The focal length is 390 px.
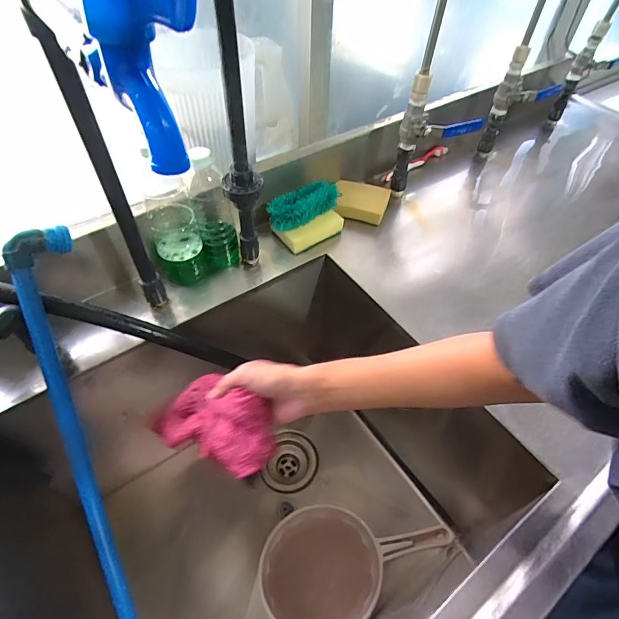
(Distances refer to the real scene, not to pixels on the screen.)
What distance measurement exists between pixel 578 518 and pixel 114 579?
1.765 feet

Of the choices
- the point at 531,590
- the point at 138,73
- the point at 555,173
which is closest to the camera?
the point at 138,73

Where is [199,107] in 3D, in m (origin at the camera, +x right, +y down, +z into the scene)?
(-0.142, -0.259, 0.506)

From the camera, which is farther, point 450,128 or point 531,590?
point 450,128

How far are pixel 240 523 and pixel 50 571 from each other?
0.929ft

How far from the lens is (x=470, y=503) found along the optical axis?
2.239 ft

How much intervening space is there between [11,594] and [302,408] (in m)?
0.465

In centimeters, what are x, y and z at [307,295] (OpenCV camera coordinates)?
(-0.3, -2.4, 66.8)

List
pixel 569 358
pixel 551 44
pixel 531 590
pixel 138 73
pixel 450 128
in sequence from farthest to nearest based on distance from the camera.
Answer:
pixel 551 44
pixel 450 128
pixel 531 590
pixel 569 358
pixel 138 73

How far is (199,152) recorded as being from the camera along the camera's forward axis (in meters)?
0.487

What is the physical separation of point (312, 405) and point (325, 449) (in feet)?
1.299

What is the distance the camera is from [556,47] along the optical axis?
87.5 centimetres

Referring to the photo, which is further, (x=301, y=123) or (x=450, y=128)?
(x=301, y=123)

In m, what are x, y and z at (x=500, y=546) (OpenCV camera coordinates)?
(0.184, 0.228, 0.379)

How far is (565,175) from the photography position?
39.83 inches

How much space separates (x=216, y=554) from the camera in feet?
2.194

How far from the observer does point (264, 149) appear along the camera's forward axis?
73.3cm

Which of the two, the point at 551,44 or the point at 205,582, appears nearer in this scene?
the point at 205,582

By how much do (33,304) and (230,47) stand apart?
1.139 feet

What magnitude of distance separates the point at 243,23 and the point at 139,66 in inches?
20.83

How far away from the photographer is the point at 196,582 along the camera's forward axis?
0.639 m

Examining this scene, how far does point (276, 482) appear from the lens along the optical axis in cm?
75.4

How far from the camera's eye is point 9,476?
501 millimetres
